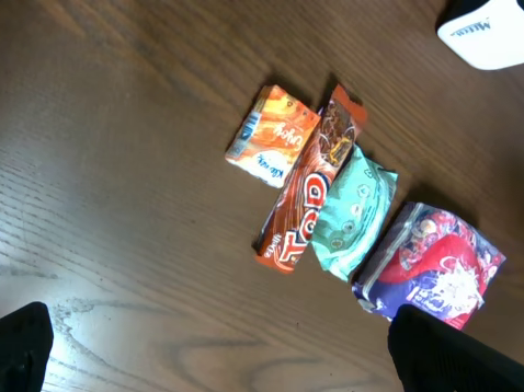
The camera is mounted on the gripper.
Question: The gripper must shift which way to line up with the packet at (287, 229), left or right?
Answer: Right.

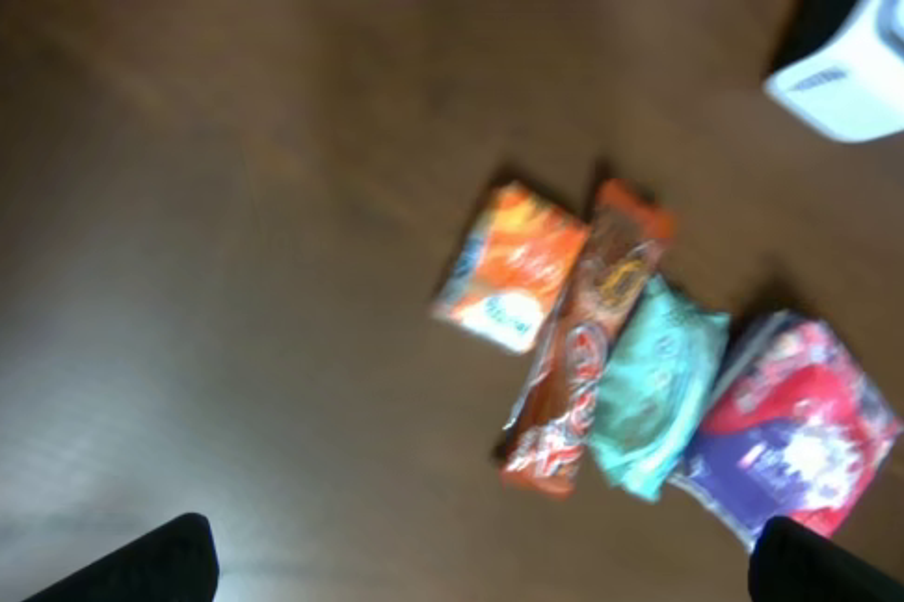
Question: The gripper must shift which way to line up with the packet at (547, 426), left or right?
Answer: Right.

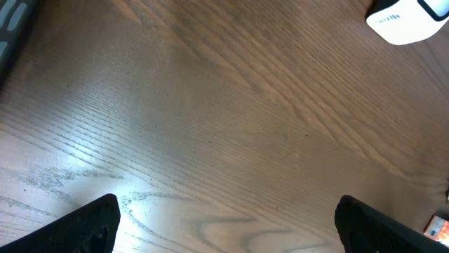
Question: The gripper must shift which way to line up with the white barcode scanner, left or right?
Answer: Right.

